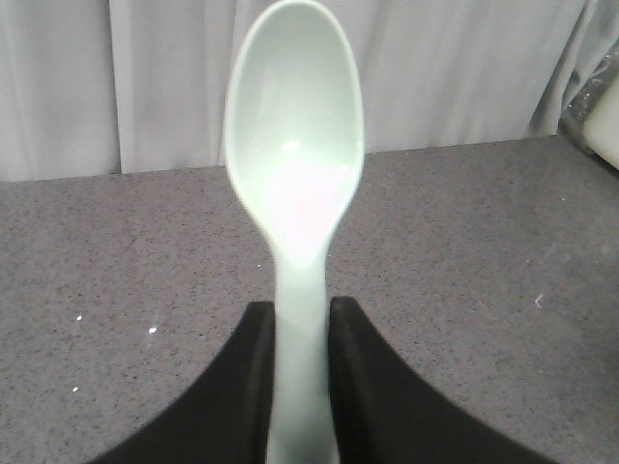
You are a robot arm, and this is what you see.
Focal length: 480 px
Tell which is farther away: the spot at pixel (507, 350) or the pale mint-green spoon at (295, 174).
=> the spot at pixel (507, 350)
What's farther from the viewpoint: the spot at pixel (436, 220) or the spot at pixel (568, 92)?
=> the spot at pixel (568, 92)
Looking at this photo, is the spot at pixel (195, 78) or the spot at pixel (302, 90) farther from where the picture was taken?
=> the spot at pixel (195, 78)
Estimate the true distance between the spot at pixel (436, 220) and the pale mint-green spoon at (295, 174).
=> about 56.4 cm
